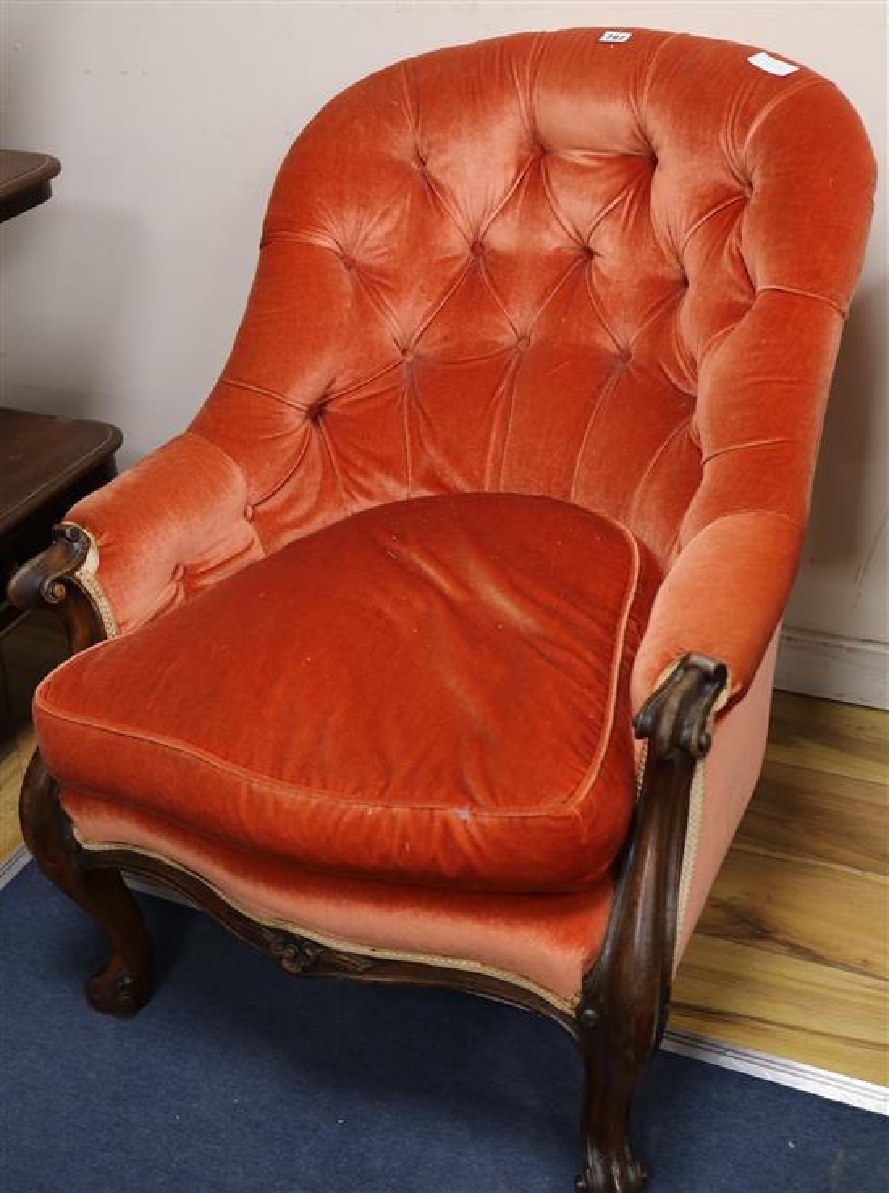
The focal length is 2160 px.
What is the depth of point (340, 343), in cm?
226.6
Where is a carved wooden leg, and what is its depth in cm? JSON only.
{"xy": [89, 894], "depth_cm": 213.8}
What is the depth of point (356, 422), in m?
2.293
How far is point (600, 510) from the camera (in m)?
2.208
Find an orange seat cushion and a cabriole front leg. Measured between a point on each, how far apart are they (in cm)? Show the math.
Orange seat cushion: at (385, 697), depth ≈ 192.6 cm
Cabriole front leg: at (644, 927), depth ≈ 185.4 cm
Difference in the image plane ≈ 29.6 cm
Depth difference = 192.6 - 185.4 = 7.2 cm
Straight-line distance = √(difference in the image plane² + depth difference²) = √(29.6² + 7.2²) = 30.5 cm
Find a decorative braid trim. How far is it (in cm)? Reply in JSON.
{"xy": [349, 948], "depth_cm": 195.0}
